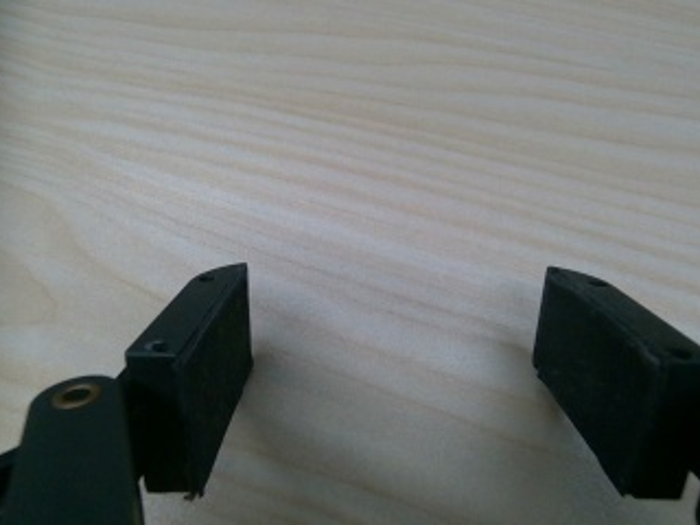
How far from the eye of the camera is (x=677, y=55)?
0.161 m

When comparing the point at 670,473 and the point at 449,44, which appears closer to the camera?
the point at 670,473

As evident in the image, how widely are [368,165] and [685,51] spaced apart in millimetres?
122

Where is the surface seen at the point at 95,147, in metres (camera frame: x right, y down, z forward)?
(-0.075, -0.034, 0.138)

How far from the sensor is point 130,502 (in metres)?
0.046

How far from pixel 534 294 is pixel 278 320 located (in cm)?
6.1

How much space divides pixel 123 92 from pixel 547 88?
0.136 m

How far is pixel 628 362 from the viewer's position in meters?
0.067

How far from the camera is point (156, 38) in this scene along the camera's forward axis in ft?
0.541

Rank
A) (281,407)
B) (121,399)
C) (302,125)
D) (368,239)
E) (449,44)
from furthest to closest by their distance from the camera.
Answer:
(449,44)
(302,125)
(368,239)
(281,407)
(121,399)

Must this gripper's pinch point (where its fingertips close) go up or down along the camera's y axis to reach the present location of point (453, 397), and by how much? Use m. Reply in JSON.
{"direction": "down", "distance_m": 0.020}

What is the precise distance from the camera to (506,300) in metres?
0.113

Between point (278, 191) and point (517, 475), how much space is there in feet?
0.291

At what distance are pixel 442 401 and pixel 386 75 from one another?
10.6 centimetres

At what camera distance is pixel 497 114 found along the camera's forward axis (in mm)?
146

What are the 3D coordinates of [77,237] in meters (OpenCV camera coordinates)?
(-0.070, -0.007, 0.122)

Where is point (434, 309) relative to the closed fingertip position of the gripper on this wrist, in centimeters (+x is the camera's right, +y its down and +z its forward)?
(1.2, 0.2, -0.1)

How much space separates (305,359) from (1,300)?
0.245 ft

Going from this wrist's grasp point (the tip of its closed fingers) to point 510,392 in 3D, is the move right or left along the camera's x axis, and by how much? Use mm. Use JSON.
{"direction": "right", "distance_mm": 26}

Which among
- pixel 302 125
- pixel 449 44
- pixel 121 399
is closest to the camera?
pixel 121 399

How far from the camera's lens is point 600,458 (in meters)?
0.073

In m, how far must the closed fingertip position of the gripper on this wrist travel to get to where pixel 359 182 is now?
0.037

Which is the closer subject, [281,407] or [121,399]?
[121,399]

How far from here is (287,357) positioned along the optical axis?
0.105m

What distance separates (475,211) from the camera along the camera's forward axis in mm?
127

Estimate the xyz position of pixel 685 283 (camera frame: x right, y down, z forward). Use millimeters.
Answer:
(82, 5, 116)

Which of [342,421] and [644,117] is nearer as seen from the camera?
[342,421]
